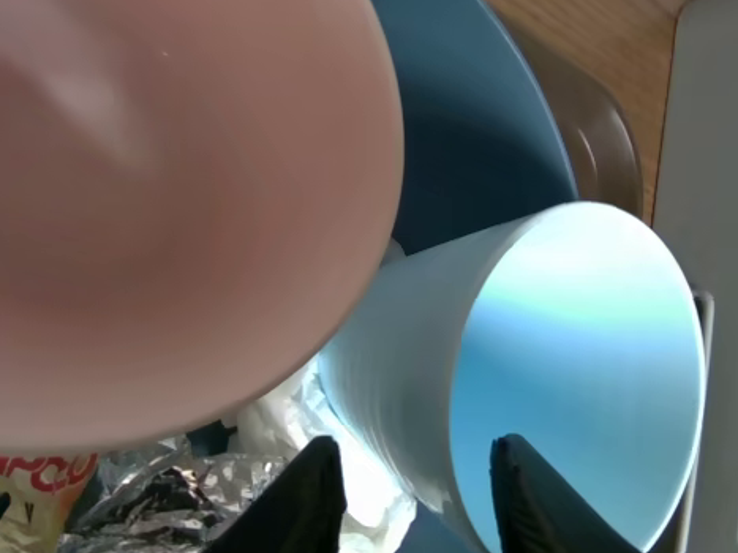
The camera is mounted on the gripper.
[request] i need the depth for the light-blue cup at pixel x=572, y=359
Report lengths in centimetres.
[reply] Maybe 13.2 cm.
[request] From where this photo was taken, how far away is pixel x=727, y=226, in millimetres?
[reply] Roughly 229 mm.
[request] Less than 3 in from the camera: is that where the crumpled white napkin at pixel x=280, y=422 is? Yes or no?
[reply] no
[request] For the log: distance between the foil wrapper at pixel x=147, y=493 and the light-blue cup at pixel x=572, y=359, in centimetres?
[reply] Somewhere around 10.5 cm.
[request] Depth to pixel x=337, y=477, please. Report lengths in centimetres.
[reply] Roughly 9.1 cm.
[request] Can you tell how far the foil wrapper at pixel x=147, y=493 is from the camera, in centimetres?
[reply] The depth is 11.3 cm.
